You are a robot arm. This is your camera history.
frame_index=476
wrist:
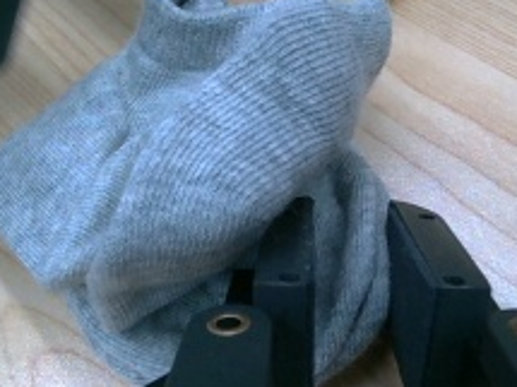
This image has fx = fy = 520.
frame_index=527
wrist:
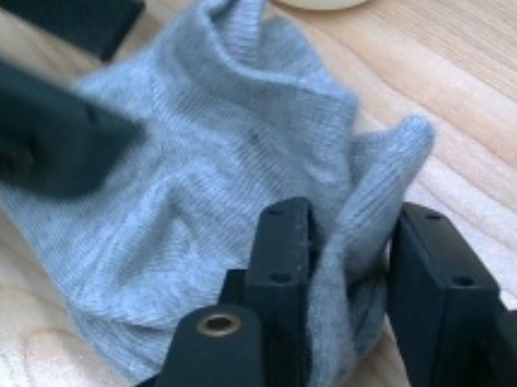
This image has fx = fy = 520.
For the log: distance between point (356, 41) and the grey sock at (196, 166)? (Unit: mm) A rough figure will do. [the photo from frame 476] 35mm
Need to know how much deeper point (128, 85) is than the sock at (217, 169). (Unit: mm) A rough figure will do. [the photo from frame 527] 22mm
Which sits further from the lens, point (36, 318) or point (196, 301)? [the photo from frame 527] point (36, 318)
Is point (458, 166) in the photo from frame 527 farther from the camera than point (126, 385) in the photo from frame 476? yes
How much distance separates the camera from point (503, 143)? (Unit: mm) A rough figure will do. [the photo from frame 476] 123mm
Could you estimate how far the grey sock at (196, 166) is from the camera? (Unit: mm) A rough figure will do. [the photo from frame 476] 81mm
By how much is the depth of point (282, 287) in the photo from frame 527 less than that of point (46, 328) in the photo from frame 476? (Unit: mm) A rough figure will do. 49mm
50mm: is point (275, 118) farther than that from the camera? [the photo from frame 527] yes
